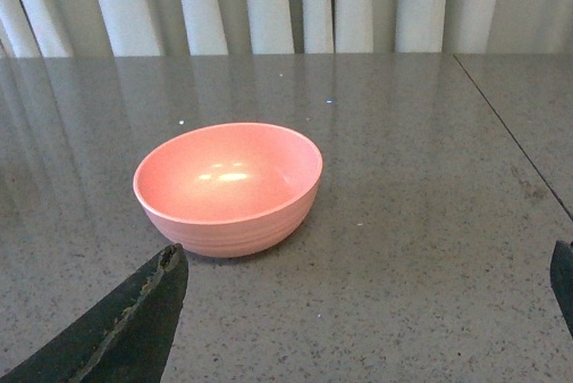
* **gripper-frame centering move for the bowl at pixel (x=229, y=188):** 3.4 inches left, then 6.1 inches down
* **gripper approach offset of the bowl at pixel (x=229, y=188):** 9.8 inches
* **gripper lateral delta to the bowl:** 3.4 inches left
